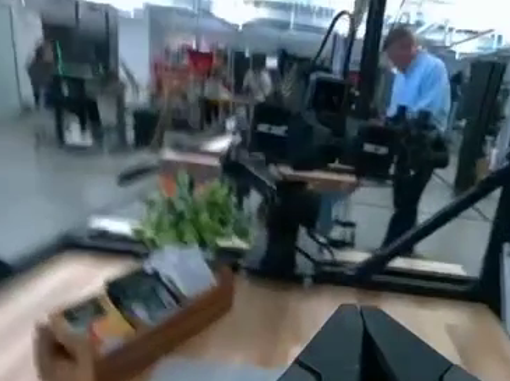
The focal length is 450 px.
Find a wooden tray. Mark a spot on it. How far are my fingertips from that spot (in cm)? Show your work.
Where the fingertips would meet: at (366, 330), depth ≈ 11.0 cm
Wooden tray: at (84, 371), depth ≈ 43.0 cm
Ahead = object depth - fingertip depth = 43.0 - 11.0 = 32.0 cm
Right of the fingertips ≈ -24.0 cm
Down from the fingertips ≈ 9.7 cm
Distance = √(ahead² + right² + down²) = √(32.0² + (-24.0)² + 9.7²) = 41.2 cm
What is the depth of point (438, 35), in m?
3.331
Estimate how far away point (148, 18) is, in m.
4.214
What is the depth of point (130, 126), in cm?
448.4
